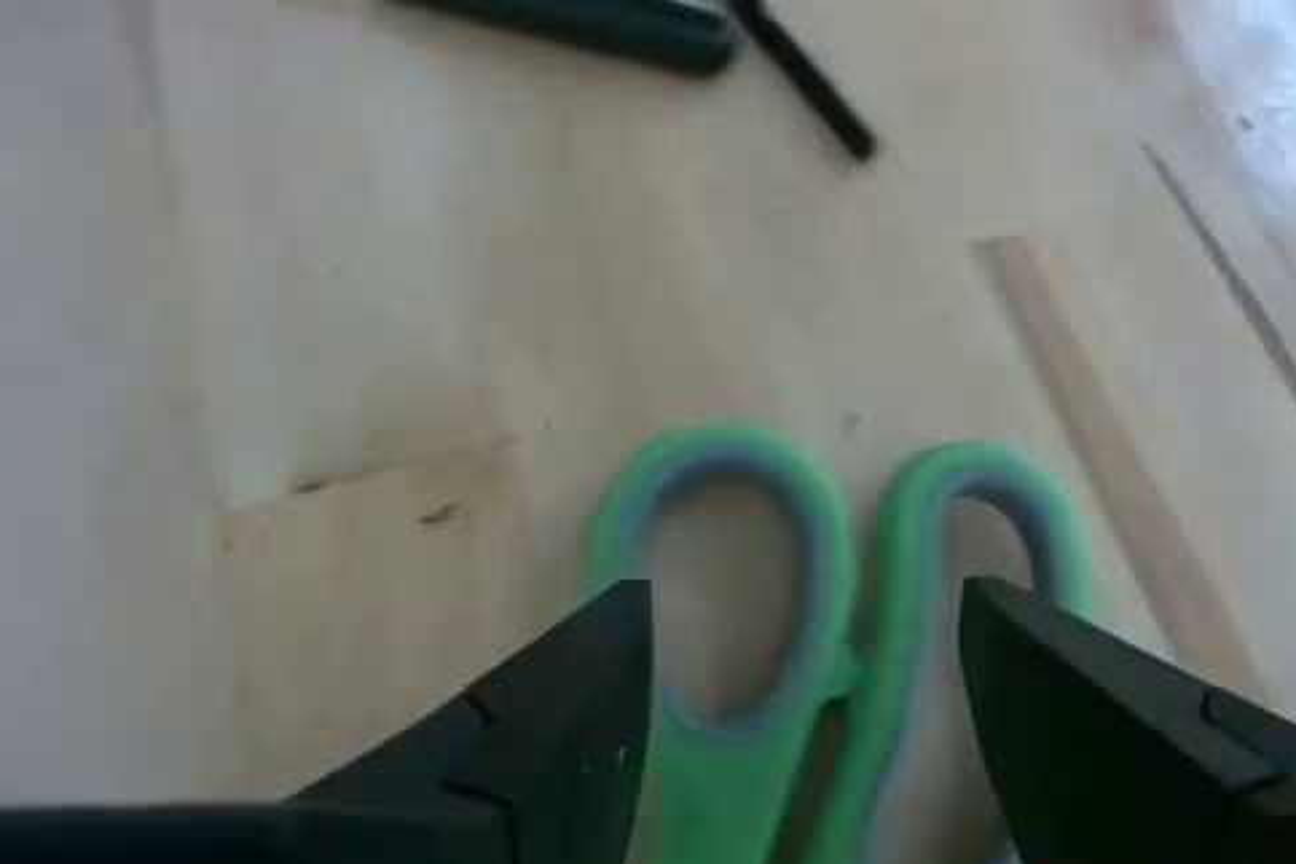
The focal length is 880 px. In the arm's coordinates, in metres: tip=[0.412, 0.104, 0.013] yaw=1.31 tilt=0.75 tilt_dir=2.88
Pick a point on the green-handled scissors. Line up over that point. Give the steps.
Green-handled scissors: pixel (803, 645)
Spot straight below the gripper: (818, 653)
Gap right in the picture ≈ -0.001 m
Gap up in the picture ≈ 0.001 m
Picture right, in the arm's axes = (cos(yaw), sin(yaw)) = (cos(1.31), sin(1.31)) = (0.258, 0.966)
Picture up, in the arm's axes = (-sin(yaw), cos(yaw)) = (-0.966, 0.258)
Move = gap right × picture right + gap up × picture up = -0.001 × (0.258, 0.966) + 0.001 × (-0.966, 0.258) = (-0.001, -0.001) m
Goal = tip + move = (0.412, 0.104) + (-0.001, -0.001) = (0.411, 0.103) m
Length of the move = √((-0.001)² + (-0.001)²) = 0.001 m
Already lined up (within 0.02 m)? 0.001 < 0.02, so yes
